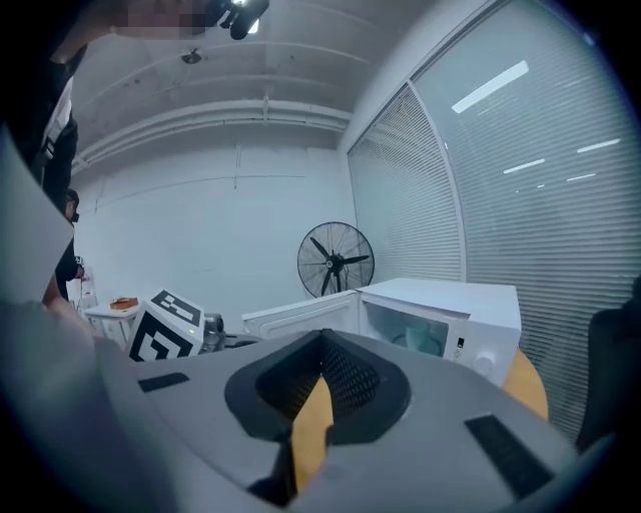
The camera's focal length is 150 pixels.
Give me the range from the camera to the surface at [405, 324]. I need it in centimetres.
58.0 cm
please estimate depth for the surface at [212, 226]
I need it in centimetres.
148.6 cm
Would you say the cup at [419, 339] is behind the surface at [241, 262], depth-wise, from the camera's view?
no
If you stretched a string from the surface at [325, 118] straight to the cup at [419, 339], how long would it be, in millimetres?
2222 mm
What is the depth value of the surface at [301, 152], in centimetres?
179.6 cm
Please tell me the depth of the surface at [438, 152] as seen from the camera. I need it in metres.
0.680 m
